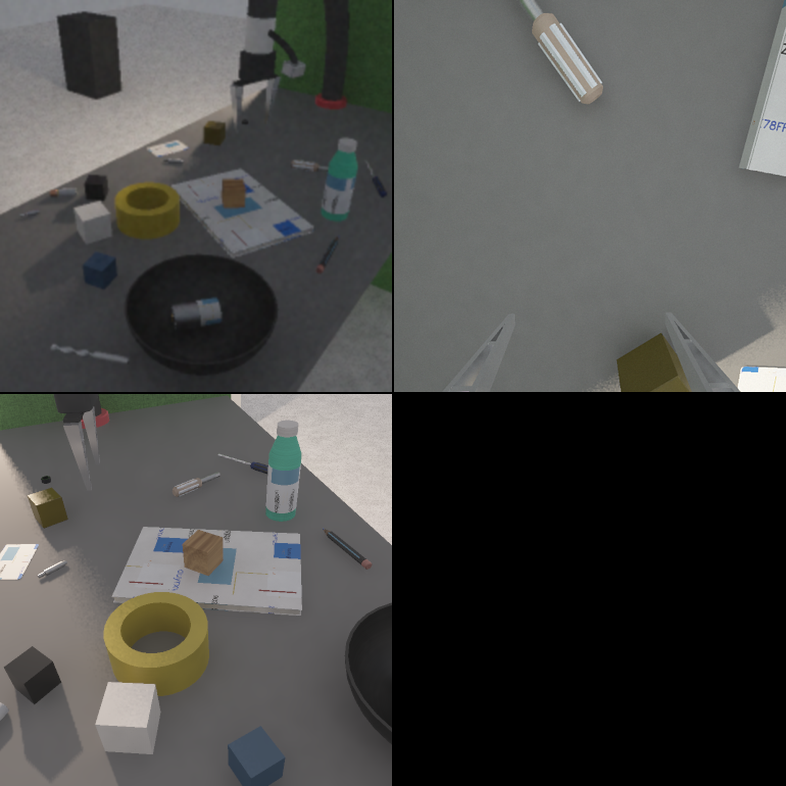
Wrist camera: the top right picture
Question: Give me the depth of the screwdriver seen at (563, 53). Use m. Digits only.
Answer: 0.167

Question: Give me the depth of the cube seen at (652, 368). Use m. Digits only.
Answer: 0.194

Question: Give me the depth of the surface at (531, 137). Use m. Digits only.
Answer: 0.193

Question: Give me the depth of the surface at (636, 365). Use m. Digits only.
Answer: 0.205

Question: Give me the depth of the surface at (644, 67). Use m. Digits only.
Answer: 0.185

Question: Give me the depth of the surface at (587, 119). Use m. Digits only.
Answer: 0.191

